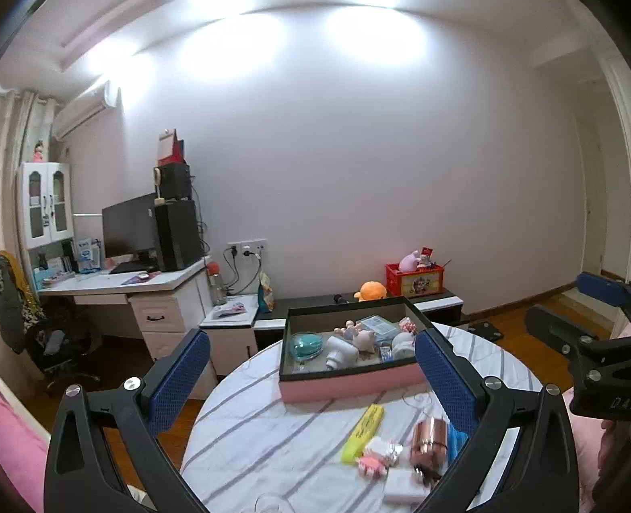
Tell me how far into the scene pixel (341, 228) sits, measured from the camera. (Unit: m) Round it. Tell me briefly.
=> 1.5 m, roughly.
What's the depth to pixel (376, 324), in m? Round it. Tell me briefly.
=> Pixel (376, 324) sits about 0.5 m away.
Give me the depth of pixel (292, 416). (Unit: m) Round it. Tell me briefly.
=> Its depth is about 0.3 m.
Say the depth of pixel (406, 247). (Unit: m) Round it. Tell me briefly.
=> Approximately 1.5 m.
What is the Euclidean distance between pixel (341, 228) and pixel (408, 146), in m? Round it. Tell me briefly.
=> About 0.7 m, straight-line.
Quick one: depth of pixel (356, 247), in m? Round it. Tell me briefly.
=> Looks like 1.5 m.
